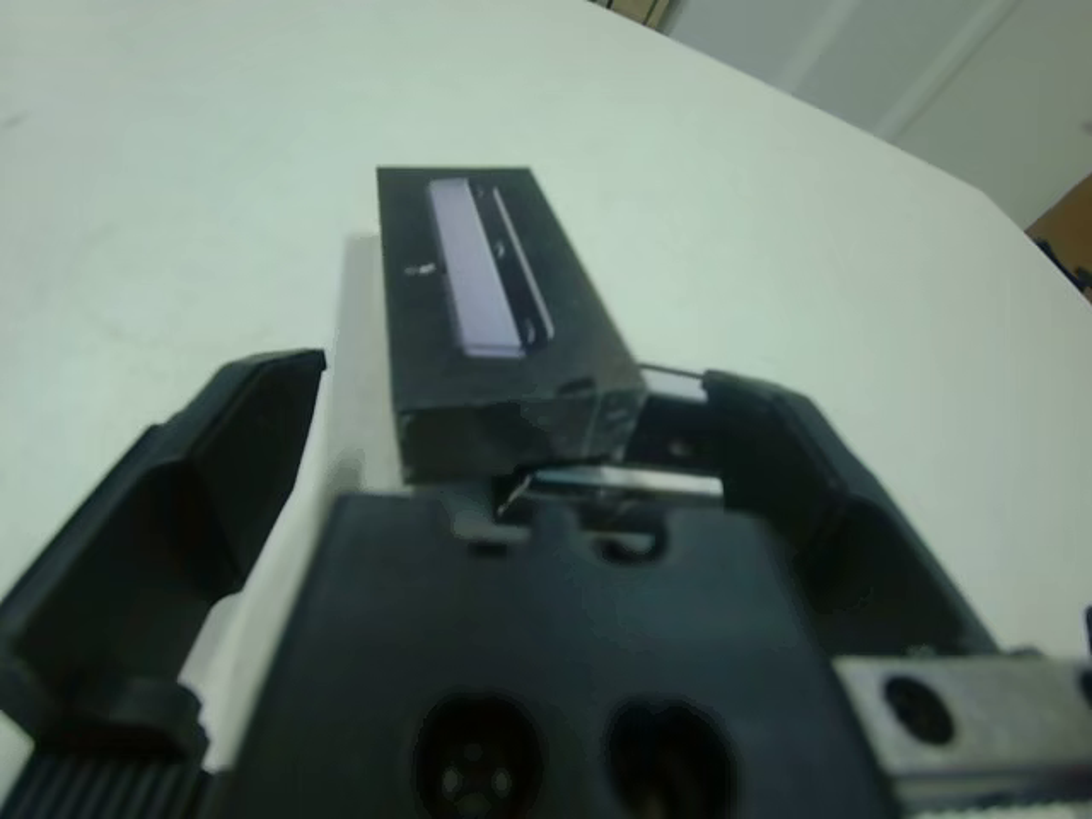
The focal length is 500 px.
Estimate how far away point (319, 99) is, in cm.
21.9
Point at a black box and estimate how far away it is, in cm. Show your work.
Location: (514, 371)
Edge pixels: (387, 326), (605, 311)
Span in pixels = sqrt((605 - 387)**2 + (326 - 311)**2) = 219 px
Actual span ~ 5.1 cm
Distance from the camera = focal length * actual span / span in pixels = 500 * 5.1 / 219 = 11.6 cm
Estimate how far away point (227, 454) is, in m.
0.075
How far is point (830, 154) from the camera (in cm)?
48.4
